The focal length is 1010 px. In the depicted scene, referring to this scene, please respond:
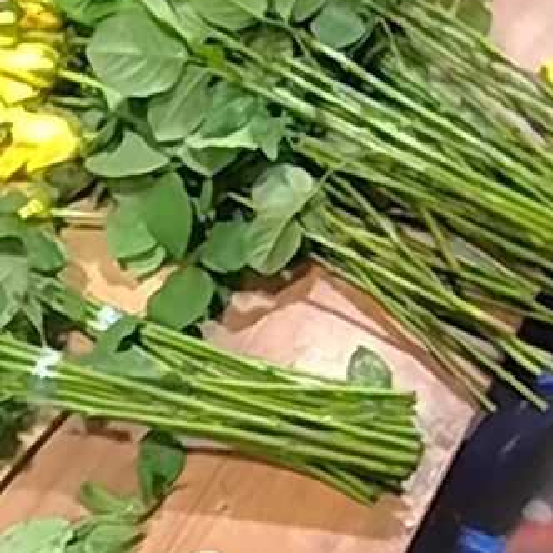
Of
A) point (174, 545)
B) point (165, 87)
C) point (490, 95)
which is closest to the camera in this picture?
point (174, 545)

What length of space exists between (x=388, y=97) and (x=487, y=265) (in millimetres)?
154

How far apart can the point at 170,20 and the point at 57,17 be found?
0.367 ft

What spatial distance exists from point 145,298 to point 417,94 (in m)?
0.274

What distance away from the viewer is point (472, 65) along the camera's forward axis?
87.3 centimetres

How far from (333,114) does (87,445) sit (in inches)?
12.54

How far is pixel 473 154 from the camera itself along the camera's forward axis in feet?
2.622

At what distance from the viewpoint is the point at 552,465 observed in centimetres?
157.0

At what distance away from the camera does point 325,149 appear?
0.803 metres

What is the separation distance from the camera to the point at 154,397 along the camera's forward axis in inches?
26.14

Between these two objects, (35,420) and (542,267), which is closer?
(35,420)

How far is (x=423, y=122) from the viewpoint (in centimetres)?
80.8

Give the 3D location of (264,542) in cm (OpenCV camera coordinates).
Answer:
(-0.8, 17.9, 67.3)

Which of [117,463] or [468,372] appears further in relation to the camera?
[468,372]

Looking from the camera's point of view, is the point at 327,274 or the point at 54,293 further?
the point at 327,274

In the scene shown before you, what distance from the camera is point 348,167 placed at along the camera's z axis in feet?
2.638

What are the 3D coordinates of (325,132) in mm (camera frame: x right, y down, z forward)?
(38, -112, 802)

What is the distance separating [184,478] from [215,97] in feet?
0.969

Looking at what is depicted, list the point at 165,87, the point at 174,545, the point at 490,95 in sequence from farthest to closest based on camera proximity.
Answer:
the point at 490,95 > the point at 165,87 > the point at 174,545

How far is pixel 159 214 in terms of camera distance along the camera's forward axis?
30.97 inches

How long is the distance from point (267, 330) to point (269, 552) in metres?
0.182

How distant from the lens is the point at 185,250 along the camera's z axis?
30.74 inches

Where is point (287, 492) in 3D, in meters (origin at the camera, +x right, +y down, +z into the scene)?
(0.008, 0.151, 0.699)
